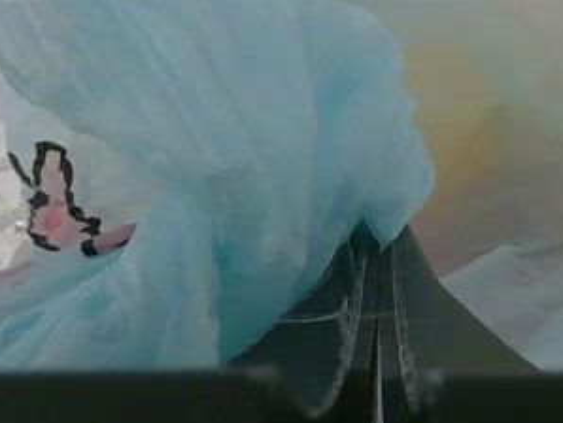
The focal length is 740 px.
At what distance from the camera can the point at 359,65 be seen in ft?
0.426

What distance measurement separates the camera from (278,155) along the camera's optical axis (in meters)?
0.121

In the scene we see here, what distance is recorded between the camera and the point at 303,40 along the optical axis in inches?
5.09

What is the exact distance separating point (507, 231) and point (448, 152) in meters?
0.038

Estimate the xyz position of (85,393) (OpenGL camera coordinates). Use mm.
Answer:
(-9, -8, -36)

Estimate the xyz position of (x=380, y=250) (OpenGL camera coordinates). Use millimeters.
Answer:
(17, -6, -126)

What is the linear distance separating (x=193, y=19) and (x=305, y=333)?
0.062 meters

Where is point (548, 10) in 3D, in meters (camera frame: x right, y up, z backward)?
(0.114, 0.086, -0.298)

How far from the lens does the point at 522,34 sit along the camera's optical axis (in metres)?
0.302

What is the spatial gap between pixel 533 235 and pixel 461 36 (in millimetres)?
84

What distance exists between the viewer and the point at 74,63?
12.4cm

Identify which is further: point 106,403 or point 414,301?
point 414,301

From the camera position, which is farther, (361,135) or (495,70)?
(495,70)

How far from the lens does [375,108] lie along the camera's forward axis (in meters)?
0.127

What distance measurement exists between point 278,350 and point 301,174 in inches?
1.59

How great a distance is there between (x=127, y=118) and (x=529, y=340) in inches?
7.92

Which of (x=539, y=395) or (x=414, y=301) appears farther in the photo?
(x=414, y=301)

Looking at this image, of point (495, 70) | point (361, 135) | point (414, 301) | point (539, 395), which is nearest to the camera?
point (539, 395)

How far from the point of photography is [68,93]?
124mm

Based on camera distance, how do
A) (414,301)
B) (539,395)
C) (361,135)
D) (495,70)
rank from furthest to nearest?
1. (495,70)
2. (361,135)
3. (414,301)
4. (539,395)

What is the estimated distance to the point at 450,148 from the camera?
0.275 meters

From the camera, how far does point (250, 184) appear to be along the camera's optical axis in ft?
0.390
